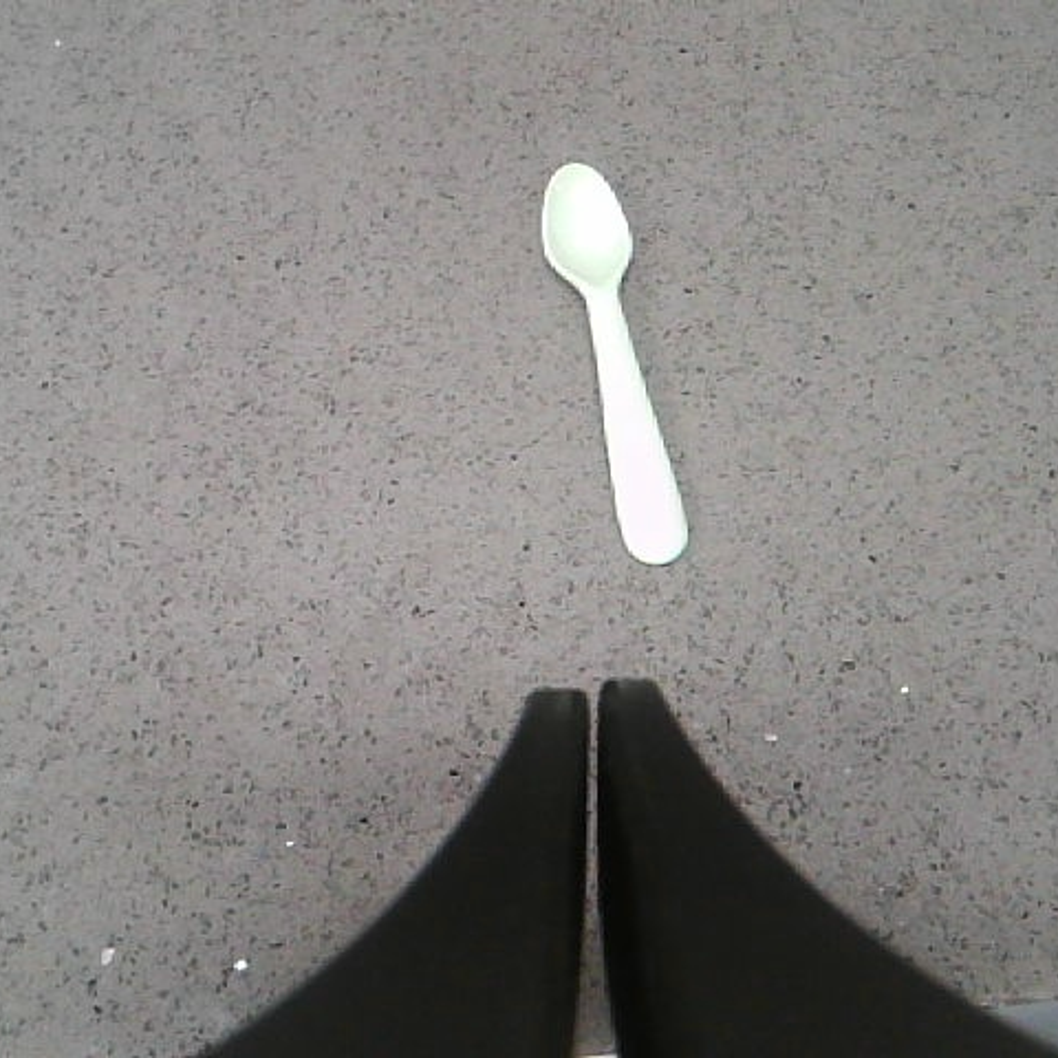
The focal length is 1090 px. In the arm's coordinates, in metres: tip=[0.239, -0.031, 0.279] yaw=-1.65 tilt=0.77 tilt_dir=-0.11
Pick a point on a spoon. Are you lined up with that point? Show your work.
Spoon: at (583, 221)
Going straight down, the gripper lands at: (545, 862)
Offset right in the picture ≈ 0.009 m
Offset up in the picture ≈ 0.222 m
Picture right, in the arm's axes = (cos(yaw), sin(yaw)) = (cos(-1.65), sin(-1.65)) = (-0.079, -0.997)
Picture up, in the arm's axes = (-sin(yaw), cos(yaw)) = (0.997, -0.079)
Move = offset right · picture right + offset up · picture up = 0.009 · (-0.079, -0.997) + 0.222 · (0.997, -0.079) = (0.221, -0.027) m
New position = tip + move = (0.239, -0.031) + (0.221, -0.027) = (0.460, -0.058) m
Length of the move = √(0.221² + (-0.027)²) = 0.223 m
Lined up (within 0.02 m)? 0.223 ≥ 0.02, so no
